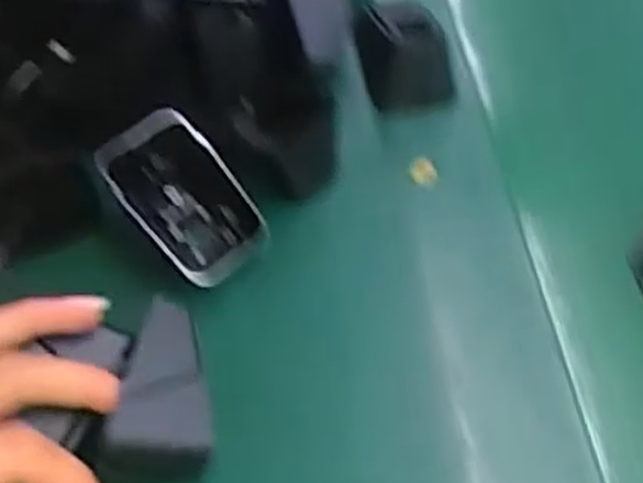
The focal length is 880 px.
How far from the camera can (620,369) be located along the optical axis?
1.17 m

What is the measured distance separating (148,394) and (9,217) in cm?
11.7

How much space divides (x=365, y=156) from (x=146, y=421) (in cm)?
17.4

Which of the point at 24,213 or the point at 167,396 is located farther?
the point at 24,213

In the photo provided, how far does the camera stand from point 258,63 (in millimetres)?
447

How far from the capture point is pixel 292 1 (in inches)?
16.71

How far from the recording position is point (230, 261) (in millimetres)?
389

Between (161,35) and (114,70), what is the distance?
0.102 feet

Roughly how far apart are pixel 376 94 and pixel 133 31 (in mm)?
119

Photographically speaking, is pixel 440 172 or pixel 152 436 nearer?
pixel 152 436

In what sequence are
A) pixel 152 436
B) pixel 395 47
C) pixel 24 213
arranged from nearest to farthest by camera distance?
pixel 152 436 → pixel 24 213 → pixel 395 47

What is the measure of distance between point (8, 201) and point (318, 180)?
13.6 cm

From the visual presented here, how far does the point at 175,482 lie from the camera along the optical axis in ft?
1.09

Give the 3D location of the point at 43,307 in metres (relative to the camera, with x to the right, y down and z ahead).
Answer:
(-0.098, 0.024, 0.325)

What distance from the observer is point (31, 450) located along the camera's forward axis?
0.29 m

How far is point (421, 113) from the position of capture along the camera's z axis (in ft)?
1.45

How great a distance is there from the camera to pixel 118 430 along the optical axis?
1.050 ft

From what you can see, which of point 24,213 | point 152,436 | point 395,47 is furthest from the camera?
point 395,47

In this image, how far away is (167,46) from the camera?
43.2cm

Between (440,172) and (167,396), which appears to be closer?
(167,396)

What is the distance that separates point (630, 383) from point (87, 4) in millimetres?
927

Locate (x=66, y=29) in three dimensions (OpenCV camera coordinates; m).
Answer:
(-0.118, -0.099, 0.431)

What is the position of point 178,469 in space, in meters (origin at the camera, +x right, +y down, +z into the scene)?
(-0.052, 0.084, 0.328)
